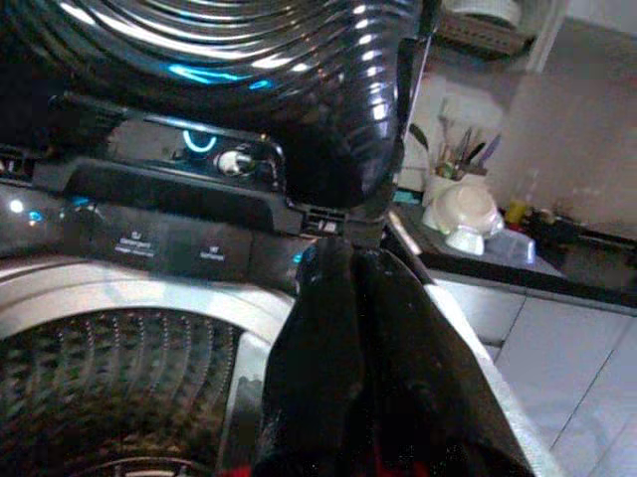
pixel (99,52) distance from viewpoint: 34.2cm
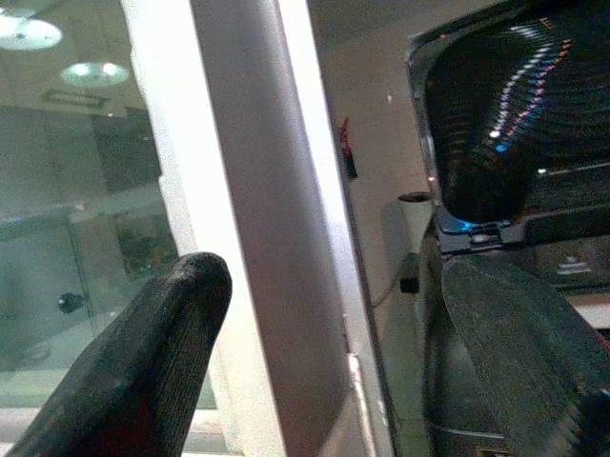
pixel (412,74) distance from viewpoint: 56.1cm
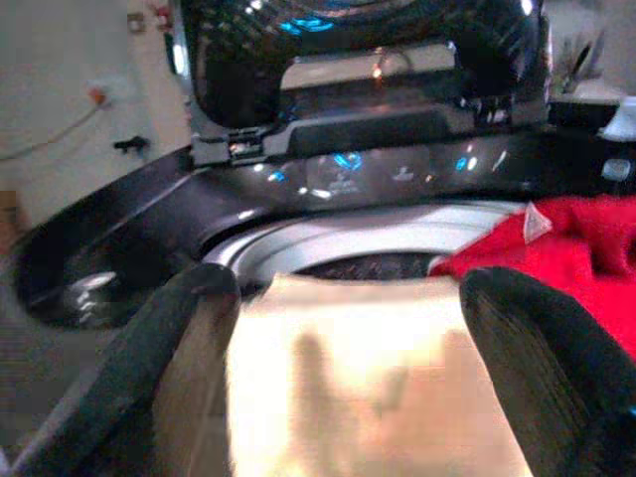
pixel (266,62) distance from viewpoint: 46.1cm
